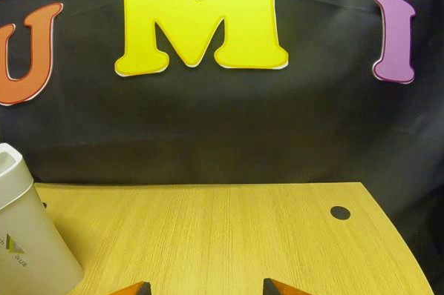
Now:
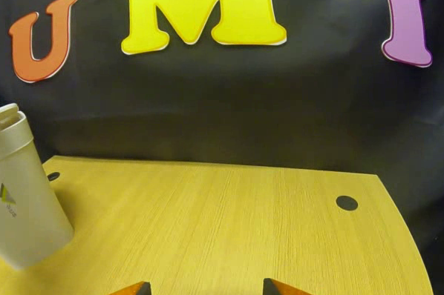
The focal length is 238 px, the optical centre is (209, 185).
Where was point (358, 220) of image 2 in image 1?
[352, 228]
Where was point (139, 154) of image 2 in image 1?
[131, 178]
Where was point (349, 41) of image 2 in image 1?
[344, 64]
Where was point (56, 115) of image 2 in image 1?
[41, 143]
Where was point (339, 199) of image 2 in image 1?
[333, 210]
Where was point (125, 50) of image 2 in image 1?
[120, 71]
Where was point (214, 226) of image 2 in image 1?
[228, 249]
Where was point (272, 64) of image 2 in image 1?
[272, 87]
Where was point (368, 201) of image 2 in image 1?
[358, 208]
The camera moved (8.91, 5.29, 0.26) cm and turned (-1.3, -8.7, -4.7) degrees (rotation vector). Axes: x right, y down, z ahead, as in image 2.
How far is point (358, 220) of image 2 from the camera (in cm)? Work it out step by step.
Match in image 1: (352, 228)
Lens distortion: too large to triangulate
Estimated depth: about 43.3 cm
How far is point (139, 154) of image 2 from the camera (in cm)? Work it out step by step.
Match in image 1: (131, 178)
Lens distortion: too large to triangulate
Estimated depth: about 66.9 cm
